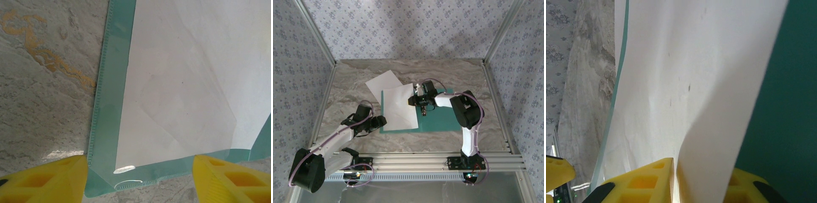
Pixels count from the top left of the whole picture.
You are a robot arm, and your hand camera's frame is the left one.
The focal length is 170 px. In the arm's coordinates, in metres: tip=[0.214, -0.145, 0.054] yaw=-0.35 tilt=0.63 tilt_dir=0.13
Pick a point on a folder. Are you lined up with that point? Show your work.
Folder: pixel (109, 106)
Spot straight below the gripper: (110, 139)
Offset right in the image ~ 0.000 m
Offset up in the image ~ 0.027 m
Image right, in the arm's axes = (cos(yaw), sin(yaw)) = (cos(-0.35), sin(-0.35)) = (0.939, -0.343)
Image up, in the arm's axes = (-sin(yaw), cos(yaw)) = (0.343, 0.939)
Move = offset right * image right + offset up * image up = 0.000 * (0.939, -0.343) + 0.027 * (0.343, 0.939) = (0.009, 0.025) m
Goal = tip + move = (0.214, -0.145) + (0.009, 0.025) = (0.223, -0.120) m
Length of the move = sqrt(0.009**2 + 0.025**2) = 0.027 m
Lined up (within 0.02 m)? 0.027 >= 0.02, so no
